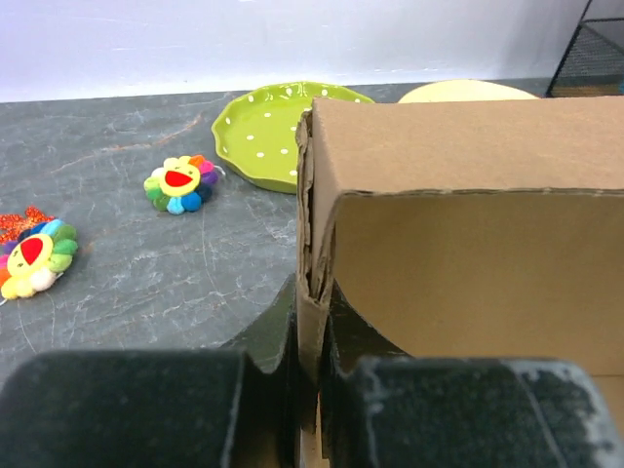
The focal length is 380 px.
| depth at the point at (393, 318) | 6.9 inches |
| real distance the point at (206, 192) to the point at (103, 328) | 5.9 inches |
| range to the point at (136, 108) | 19.1 inches |
